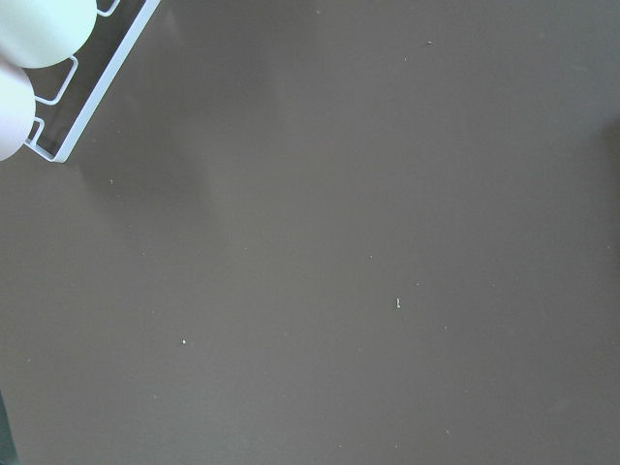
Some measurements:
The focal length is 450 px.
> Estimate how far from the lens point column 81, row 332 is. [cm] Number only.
39.9
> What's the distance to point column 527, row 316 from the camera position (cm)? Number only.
35.4
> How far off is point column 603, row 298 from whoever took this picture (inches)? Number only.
13.6
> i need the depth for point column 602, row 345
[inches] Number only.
13.7
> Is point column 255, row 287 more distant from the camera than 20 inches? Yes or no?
No
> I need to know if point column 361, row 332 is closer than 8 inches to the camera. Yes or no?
No
